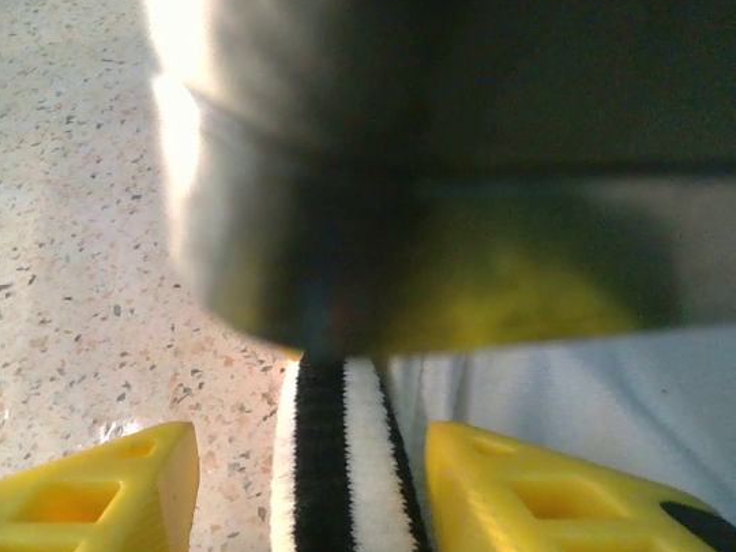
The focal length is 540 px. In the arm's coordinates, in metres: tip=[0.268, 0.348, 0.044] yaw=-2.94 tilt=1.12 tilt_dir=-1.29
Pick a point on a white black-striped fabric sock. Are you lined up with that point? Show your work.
White black-striped fabric sock: at (346, 513)
Spot straight below the gripper: (314, 452)
Gap right in the image ≈ 0.005 m
Gap up in the image ≈ -0.011 m
Image right, in the arm's axes = (cos(yaw), sin(yaw)) = (cos(-2.94), sin(-2.94)) = (-0.980, -0.200)
Image up, in the arm's axes = (-sin(yaw), cos(yaw)) = (0.200, -0.980)
Move = gap right · image right + gap up · image up = 0.005 · (-0.980, -0.200) + (-0.011) · (0.200, -0.980) = (-0.007, 0.010) m
Goal = tip + move = (0.268, 0.348) + (-0.007, 0.010) = (0.261, 0.358) m
Length of the move = √((-0.007)² + 0.010²) = 0.012 m
Lined up (within 0.02 m)? 0.012 < 0.02, so yes
